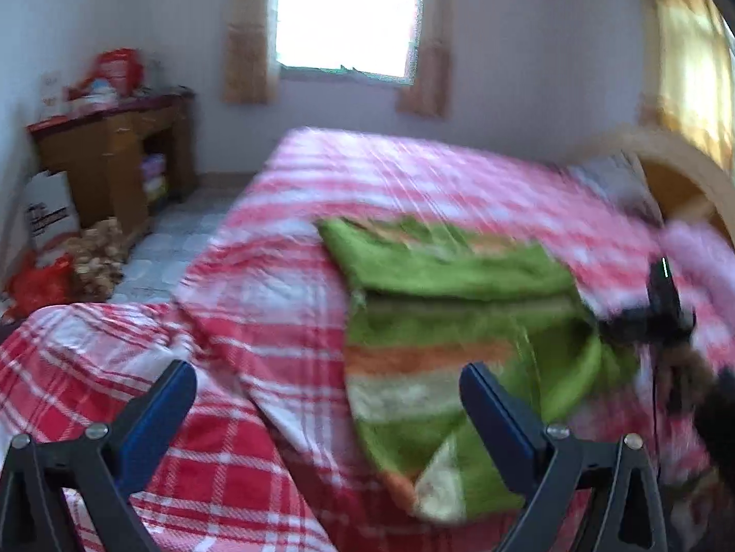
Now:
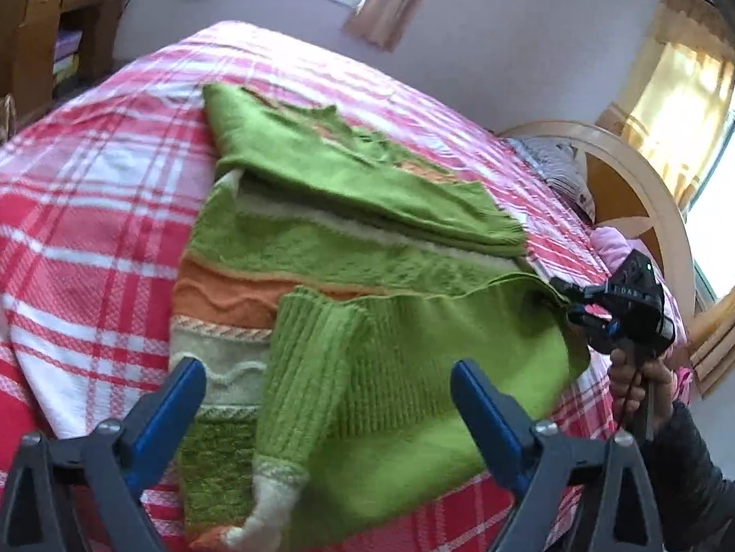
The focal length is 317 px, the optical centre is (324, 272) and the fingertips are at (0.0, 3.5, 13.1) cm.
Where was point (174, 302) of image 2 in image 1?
[346, 370]
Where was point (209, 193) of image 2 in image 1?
[349, 308]
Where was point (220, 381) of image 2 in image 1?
[375, 405]
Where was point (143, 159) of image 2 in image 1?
[298, 289]
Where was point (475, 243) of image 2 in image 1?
[532, 297]
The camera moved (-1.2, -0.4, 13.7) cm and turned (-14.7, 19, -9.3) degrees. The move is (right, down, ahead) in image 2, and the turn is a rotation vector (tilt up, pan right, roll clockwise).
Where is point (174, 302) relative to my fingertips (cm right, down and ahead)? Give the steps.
Same point in image 1: (346, 370)
Lens distortion: too large to triangulate
Estimated depth ≈ 13.5 cm
Right of the camera ≈ -7.0 cm
Down from the camera ≈ 1.4 cm
Offset = (right, down, depth) - fingertips = (-7.0, 1.4, 13.5) - (0.0, 3.5, 13.1) = (-7.0, -2.1, 0.4) cm
Between the fingers? no
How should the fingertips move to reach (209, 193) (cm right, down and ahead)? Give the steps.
Same point in image 1: (349, 308)
Lens distortion: too large to triangulate
Estimated depth ≈ 18.5 cm
Right of the camera ≈ -7.2 cm
Down from the camera ≈ -4.9 cm
Offset = (right, down, depth) - fingertips = (-7.2, -4.9, 18.5) - (0.0, 3.5, 13.1) = (-7.2, -8.4, 5.4) cm
Between the fingers? no
